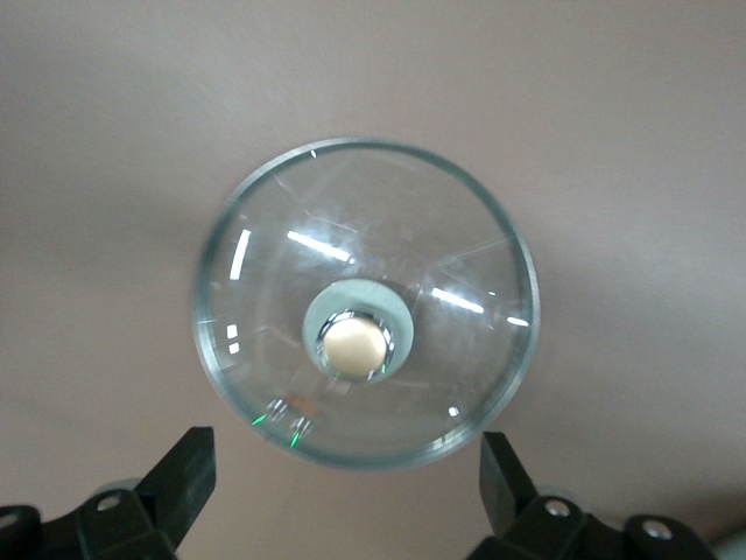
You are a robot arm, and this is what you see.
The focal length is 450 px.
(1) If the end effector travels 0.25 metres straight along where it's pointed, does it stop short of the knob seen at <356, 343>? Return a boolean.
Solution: false
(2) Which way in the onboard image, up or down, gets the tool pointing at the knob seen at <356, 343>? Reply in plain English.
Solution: To point right at the knob seen at <356, 343>, the image-frame shift for the gripper is up.
